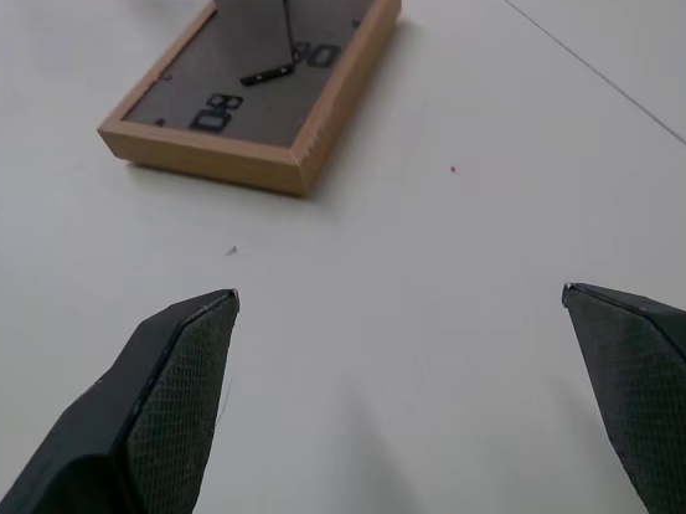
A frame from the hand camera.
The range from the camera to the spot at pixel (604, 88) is 0.239 meters.
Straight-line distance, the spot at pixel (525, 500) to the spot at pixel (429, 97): 0.193 meters.
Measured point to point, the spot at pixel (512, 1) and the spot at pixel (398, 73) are 0.098 meters apart.
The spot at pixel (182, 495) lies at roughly 0.071 meters from the camera.
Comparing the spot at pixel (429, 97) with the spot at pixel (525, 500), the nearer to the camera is the spot at pixel (525, 500).
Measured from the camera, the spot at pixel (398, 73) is 0.270 meters away.
